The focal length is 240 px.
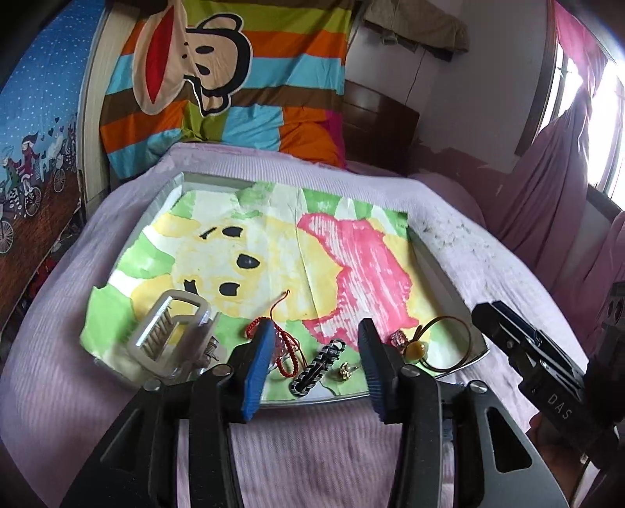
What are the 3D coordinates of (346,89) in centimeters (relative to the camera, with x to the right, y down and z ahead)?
(20.3, -109.0, 120.4)

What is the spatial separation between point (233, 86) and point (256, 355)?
1.308 meters

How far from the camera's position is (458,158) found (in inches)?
45.76

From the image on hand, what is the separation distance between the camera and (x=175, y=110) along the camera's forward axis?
2.471 ft

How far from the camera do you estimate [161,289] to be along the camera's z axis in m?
0.159

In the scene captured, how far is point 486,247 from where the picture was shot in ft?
1.329

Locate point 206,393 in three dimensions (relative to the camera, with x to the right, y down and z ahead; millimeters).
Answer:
(-34, 40, 61)

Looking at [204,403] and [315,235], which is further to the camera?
[315,235]

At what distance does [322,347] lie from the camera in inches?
7.02

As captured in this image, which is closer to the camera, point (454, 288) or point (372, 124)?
point (454, 288)

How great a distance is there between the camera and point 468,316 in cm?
24.2

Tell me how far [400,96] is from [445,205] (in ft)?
4.409

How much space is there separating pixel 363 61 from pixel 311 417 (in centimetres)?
175.7

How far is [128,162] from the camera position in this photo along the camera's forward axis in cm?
78.8

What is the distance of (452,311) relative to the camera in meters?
0.263

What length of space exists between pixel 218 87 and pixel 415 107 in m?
1.325

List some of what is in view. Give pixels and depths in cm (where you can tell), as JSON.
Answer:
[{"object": "red cord bracelet", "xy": [287, 352]}, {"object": "tray", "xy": [438, 270], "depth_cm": 30.0}]
